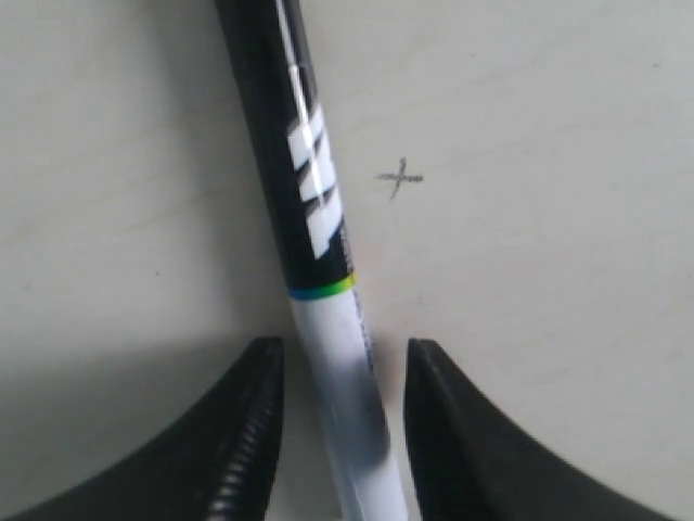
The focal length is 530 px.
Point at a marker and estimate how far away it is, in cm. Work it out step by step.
Pixel: (264, 29)
Edges: (283, 267), (349, 250)
Size in the image = sqrt((349 - 283)**2 + (267 - 250)**2) = 68 px
Real size ~ 1.3 cm
Depth = focal length * real size / size in the image = 530 * 1.3 / 68 = 10.1 cm
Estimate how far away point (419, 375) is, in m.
0.11
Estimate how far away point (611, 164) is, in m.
0.12
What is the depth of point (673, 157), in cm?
12.2
